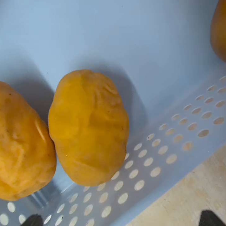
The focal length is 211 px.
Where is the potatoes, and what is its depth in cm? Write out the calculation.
Pixel: (88, 126)
Endpoints: (52, 140), (127, 113)
Size in the image = √((127 − 52)² + (140 − 113)²) = 80 px
True size ≈ 6.1 cm
Distance = focal length × true size / size in the image = 211 × 6.1 / 80 = 16.1 cm
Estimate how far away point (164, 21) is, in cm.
20.4
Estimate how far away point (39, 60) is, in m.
0.19
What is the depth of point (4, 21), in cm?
18.4
